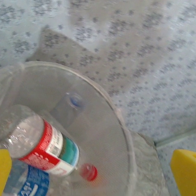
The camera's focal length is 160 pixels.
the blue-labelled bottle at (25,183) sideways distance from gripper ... Left 9 centimetres
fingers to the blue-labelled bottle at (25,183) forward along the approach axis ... 8 centimetres
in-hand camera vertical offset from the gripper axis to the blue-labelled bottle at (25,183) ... Down 13 centimetres
